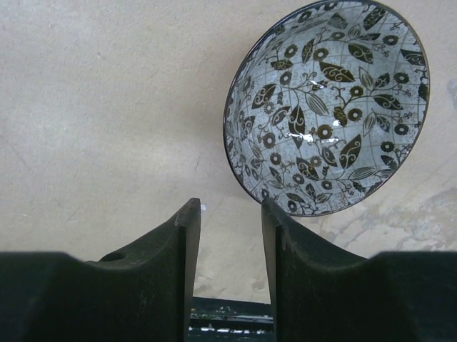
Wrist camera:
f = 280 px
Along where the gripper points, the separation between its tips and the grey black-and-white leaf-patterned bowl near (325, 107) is 3 inches.
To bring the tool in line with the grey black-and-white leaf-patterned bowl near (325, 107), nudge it right.
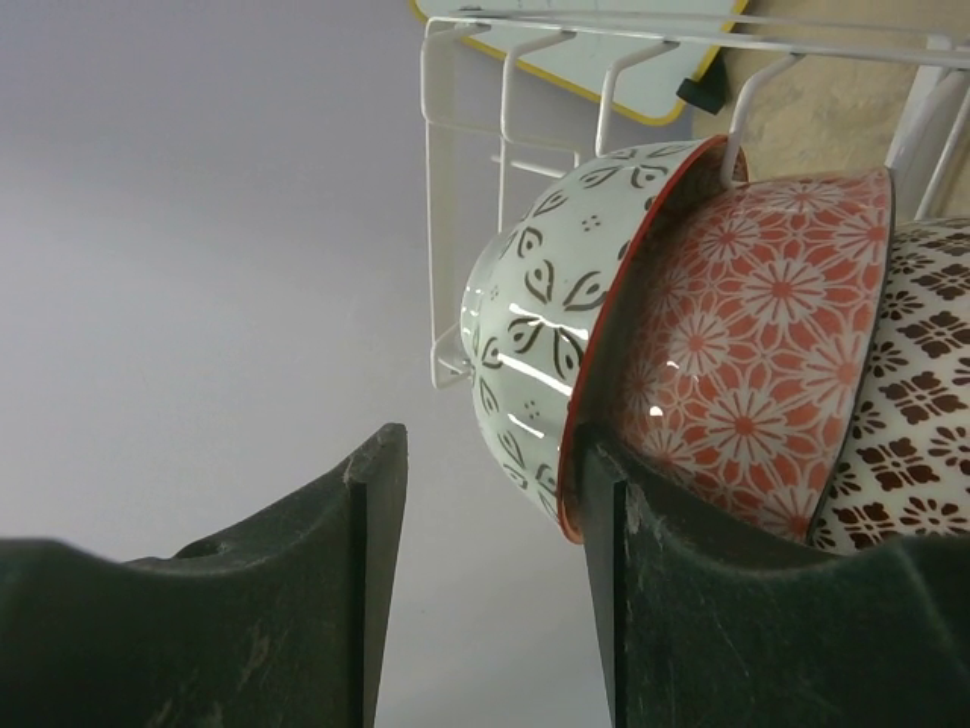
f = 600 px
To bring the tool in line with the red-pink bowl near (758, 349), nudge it right.
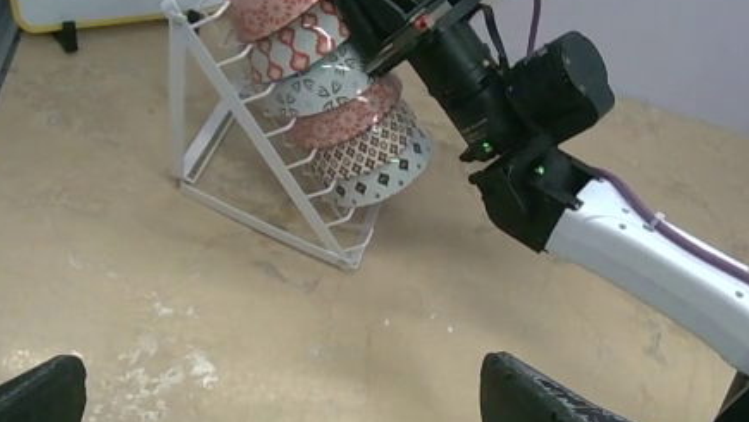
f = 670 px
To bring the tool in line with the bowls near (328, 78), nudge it right.
